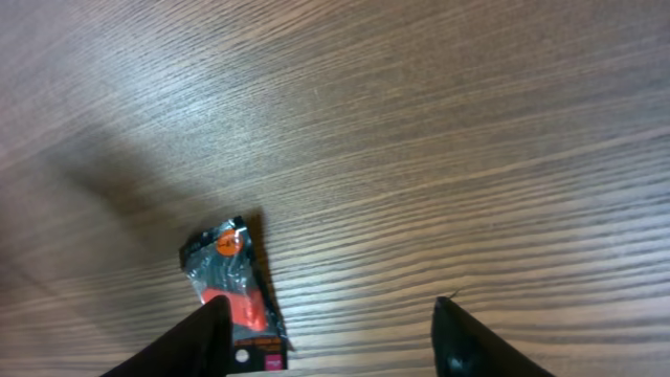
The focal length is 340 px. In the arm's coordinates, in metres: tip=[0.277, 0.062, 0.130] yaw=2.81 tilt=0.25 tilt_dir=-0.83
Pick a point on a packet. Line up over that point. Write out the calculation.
Packet: at (217, 257)
Going straight down, the gripper lands at: (380, 175)
Offset right in the picture ≈ -0.118 m
Offset up in the picture ≈ -0.066 m
Picture right, in the arm's axes = (cos(yaw), sin(yaw)) = (cos(2.81), sin(2.81)) = (-0.946, 0.326)
Picture up, in the arm's axes = (-sin(yaw), cos(yaw)) = (-0.326, -0.946)
Move = offset right × picture right + offset up × picture up = -0.118 × (-0.946, 0.326) + (-0.066) × (-0.326, -0.946) = (0.133, 0.024) m
New position = tip + move = (0.277, 0.062) + (0.133, 0.024) = (0.410, 0.086) m
Length of the move = √(0.133² + 0.024²) = 0.135 m
Lined up before moving (within 0.02 m)? 0.135 ≥ 0.02, so no
